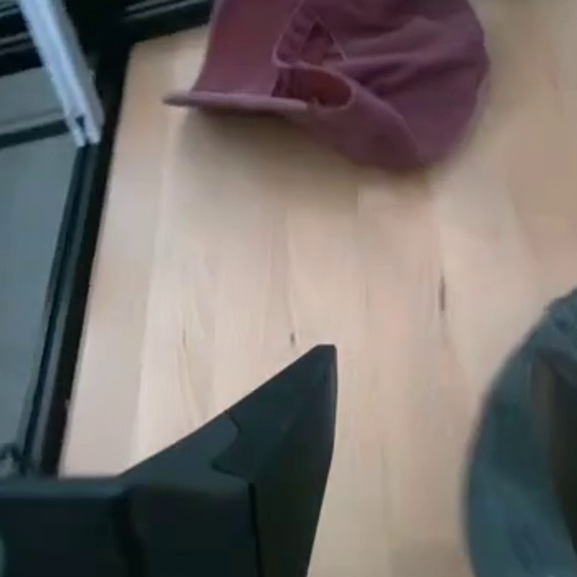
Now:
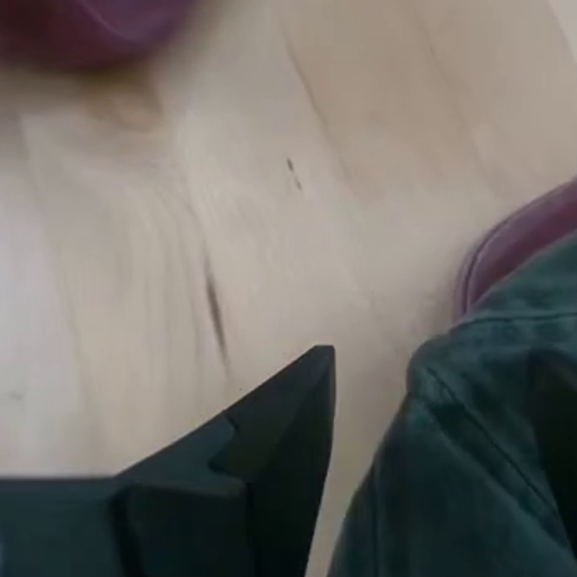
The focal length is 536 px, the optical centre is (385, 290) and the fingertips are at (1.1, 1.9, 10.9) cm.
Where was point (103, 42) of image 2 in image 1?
[414, 159]
